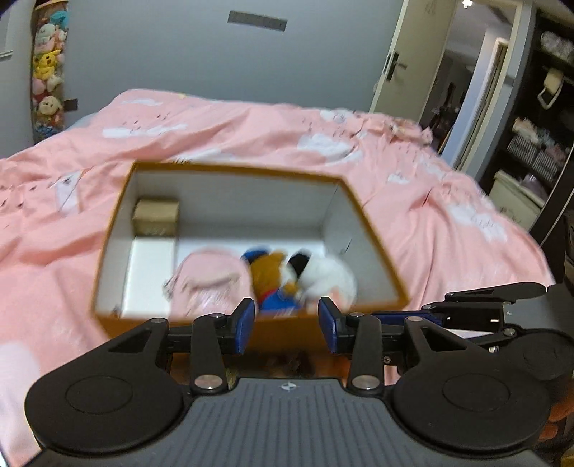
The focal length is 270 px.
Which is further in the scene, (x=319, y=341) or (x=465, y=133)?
(x=465, y=133)

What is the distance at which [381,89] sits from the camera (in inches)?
70.02

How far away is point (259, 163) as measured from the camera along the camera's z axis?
0.52 m

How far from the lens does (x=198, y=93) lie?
5.481 feet

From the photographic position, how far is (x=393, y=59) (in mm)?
1611

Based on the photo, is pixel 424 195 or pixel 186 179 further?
pixel 424 195

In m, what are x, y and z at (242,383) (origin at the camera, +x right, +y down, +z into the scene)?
(-0.012, 0.036, 0.061)

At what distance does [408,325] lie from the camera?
0.09 meters

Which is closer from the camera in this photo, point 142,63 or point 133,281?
point 133,281

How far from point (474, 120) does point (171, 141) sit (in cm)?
347.6

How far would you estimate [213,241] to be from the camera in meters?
0.38

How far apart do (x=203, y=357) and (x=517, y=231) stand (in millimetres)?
708

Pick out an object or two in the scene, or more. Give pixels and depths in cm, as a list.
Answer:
- pink bedspread (251, 122): 61.7 cm
- door (405, 65): 169.2 cm
- flat white box (149, 273): 28.8 cm
- small gold box (156, 216): 31.3 cm
- blue cap (256, 254): 32.1 cm
- pink pouch (210, 280): 26.6 cm

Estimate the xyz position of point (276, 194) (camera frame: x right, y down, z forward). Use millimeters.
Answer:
(-17, -66, 387)

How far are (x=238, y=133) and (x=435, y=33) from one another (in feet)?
7.69

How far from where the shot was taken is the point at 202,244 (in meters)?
0.38

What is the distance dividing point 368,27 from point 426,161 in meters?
1.52

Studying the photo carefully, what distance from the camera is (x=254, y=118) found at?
62.7 centimetres
